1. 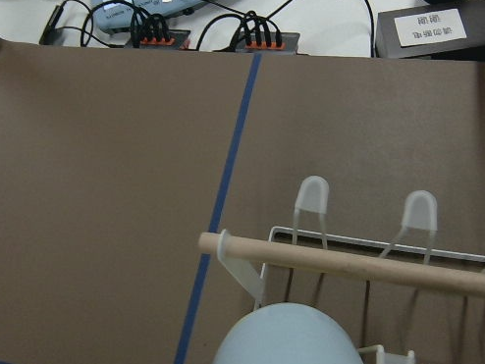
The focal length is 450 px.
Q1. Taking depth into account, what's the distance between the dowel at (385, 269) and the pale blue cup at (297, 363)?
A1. 0.121 metres.

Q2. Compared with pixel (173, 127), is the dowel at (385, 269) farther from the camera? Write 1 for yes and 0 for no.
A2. 0

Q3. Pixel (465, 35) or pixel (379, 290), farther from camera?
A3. Pixel (465, 35).

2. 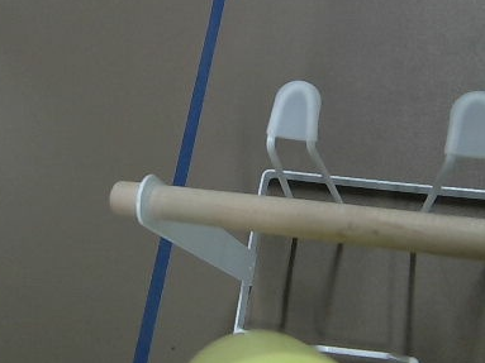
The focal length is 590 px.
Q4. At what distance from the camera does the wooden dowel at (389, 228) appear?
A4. 0.191 metres.

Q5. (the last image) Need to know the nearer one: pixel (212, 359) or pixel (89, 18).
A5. Pixel (212, 359).

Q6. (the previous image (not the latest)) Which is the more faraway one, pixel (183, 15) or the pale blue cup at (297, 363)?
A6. Pixel (183, 15).

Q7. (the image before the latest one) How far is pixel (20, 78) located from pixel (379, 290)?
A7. 0.526 metres.

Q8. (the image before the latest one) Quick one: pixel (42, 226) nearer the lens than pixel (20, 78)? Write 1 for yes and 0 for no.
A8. 1

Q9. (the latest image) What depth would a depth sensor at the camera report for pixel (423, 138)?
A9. 0.379 metres.

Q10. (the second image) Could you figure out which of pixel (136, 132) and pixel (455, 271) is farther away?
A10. Pixel (136, 132).

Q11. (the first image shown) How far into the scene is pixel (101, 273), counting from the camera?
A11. 0.476 metres.

